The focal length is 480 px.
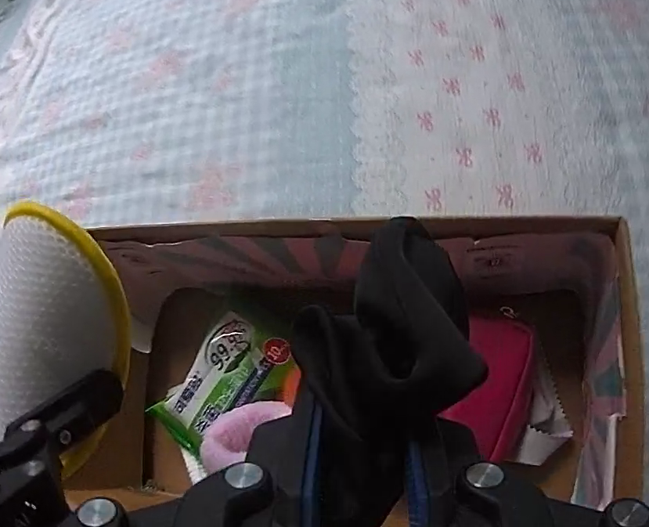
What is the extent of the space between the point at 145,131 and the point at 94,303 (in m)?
0.300

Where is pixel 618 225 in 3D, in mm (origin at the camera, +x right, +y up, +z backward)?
(121, 16, -172)

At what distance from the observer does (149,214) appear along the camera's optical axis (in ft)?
1.248

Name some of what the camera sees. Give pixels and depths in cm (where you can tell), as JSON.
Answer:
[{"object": "pink pouch", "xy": [493, 385]}, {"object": "black scrunchie", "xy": [395, 330], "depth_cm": 10.2}, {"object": "box", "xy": [626, 354], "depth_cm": 15.8}, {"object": "green wipes pack", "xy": [220, 377], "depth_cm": 27.4}]

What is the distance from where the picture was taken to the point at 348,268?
25.1 cm

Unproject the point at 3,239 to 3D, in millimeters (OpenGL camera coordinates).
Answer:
(-122, 9, -153)

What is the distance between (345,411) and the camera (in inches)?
3.96

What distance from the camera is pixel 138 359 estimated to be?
31.5cm

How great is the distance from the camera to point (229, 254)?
26.3cm

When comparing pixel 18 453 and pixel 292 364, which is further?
pixel 292 364

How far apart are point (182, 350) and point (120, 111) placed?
25.9cm

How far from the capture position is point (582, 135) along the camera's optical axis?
0.277 meters

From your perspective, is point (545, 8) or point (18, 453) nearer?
point (18, 453)

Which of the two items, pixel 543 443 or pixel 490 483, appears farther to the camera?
pixel 543 443

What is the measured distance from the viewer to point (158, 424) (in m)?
0.318

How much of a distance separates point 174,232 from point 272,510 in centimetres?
19.8

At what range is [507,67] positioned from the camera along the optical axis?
1.012ft

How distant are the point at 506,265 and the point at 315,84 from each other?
22.1 cm
